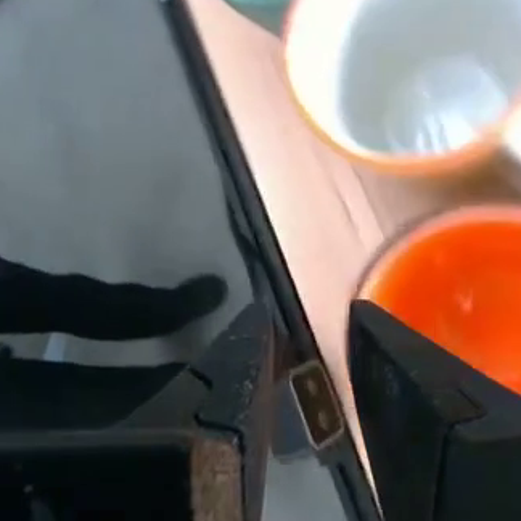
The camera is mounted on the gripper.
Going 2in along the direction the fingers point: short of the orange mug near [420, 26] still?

Yes

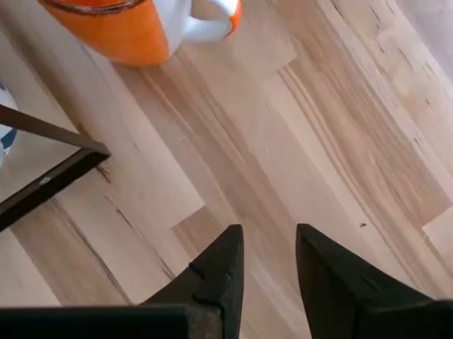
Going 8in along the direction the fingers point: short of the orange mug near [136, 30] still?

No

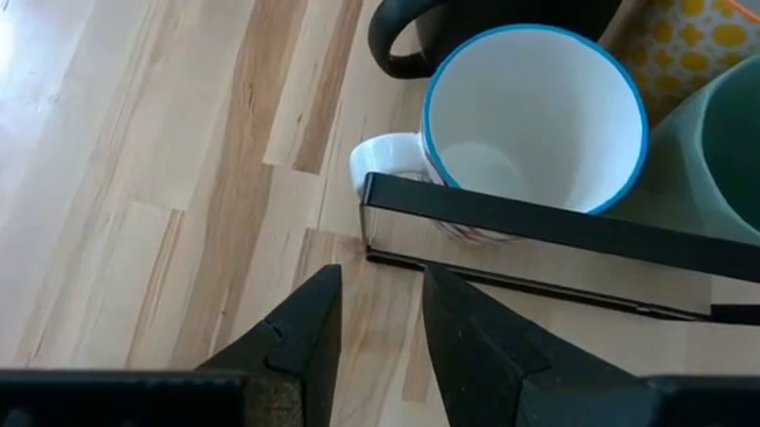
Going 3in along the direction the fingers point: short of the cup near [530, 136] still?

Yes

